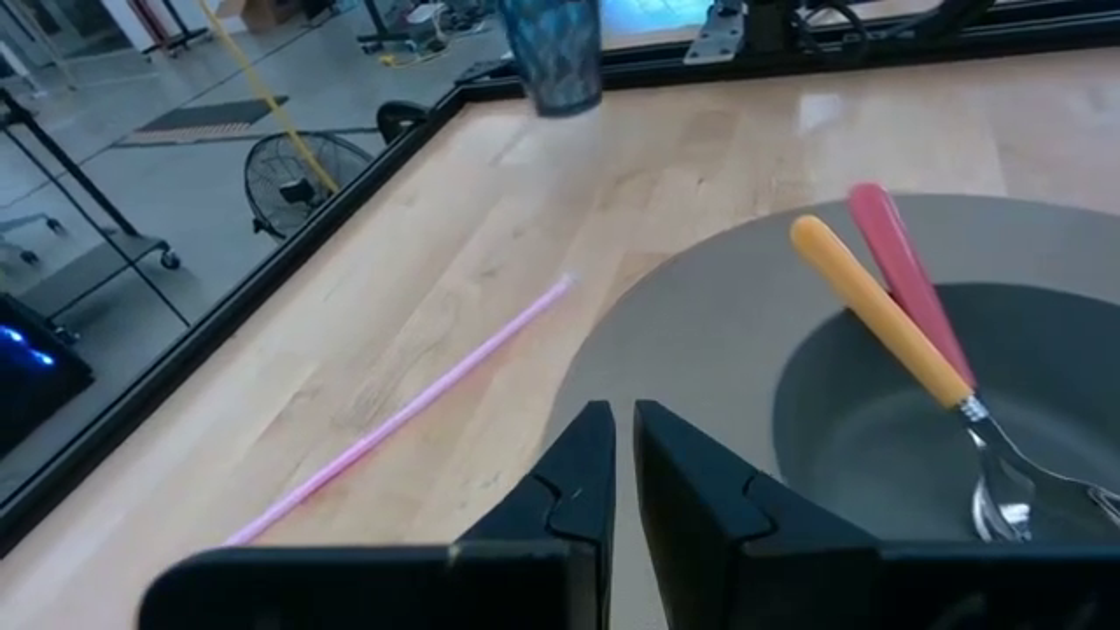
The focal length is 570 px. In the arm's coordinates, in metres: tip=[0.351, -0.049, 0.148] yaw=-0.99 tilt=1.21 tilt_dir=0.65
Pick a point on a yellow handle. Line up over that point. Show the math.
Yellow handle: pixel (882, 310)
Going straight down, the gripper lands: below the picture
Gap right in the picture ≈ 0.105 m
Gap up in the picture ≈ 0.106 m
Picture right, in the arm's axes = (cos(yaw), sin(yaw)) = (cos(-0.99), sin(-0.99)) = (0.549, -0.836)
Picture up, in the arm's axes = (-sin(yaw), cos(yaw)) = (0.836, 0.549)
Move = gap right × picture right + gap up × picture up = 0.105 × (0.549, -0.836) + 0.106 × (0.836, 0.549) = (0.146, -0.030) m
Target = tip + move = (0.351, -0.049) + (0.146, -0.030) = (0.497, -0.079) m
Distance to move = √(0.146² + (-0.030)²) = 0.149 m
Lined up to begin with (within 0.02 m)? 0.149 ≥ 0.02, so no
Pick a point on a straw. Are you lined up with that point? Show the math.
Straw: pixel (412, 412)
Going straight down, the gripper lands: below the picture
Gap right in the picture ≈ -0.136 m
Gap up in the picture ≈ 0.155 m
Picture right, in the arm's axes = (cos(yaw), sin(yaw)) = (cos(-0.99), sin(-0.99)) = (0.549, -0.836)
Picture up, in the arm's axes = (-sin(yaw), cos(yaw)) = (0.836, 0.549)
Move = gap right × picture right + gap up × picture up = -0.136 × (0.549, -0.836) + 0.155 × (0.836, 0.549) = (0.055, 0.199) m
Target = tip + move = (0.351, -0.049) + (0.055, 0.199) = (0.406, 0.150) m
Distance to move = √(0.055² + 0.199²) = 0.206 m
Lined up (within 0.02 m)? 0.206 ≥ 0.02, so no
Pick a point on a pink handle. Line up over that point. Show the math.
Pink handle: pixel (903, 263)
Going straight down, the gripper lands: below the picture
Gap right in the picture ≈ 0.120 m
Gap up in the picture ≈ 0.125 m
Picture right, in the arm's axes = (cos(yaw), sin(yaw)) = (cos(-0.99), sin(-0.99)) = (0.549, -0.836)
Picture up, in the arm's axes = (-sin(yaw), cos(yaw)) = (0.836, 0.549)
Move = gap right × picture right + gap up × picture up = 0.120 × (0.549, -0.836) + 0.125 × (0.836, 0.549) = (0.170, -0.032) m
Target = tip + move = (0.351, -0.049) + (0.170, -0.032) = (0.521, -0.081) m
Distance to move = √(0.170² + (-0.032)²) = 0.173 m
Lined up to begin with (within 0.02 m)? 0.173 ≥ 0.02, so no
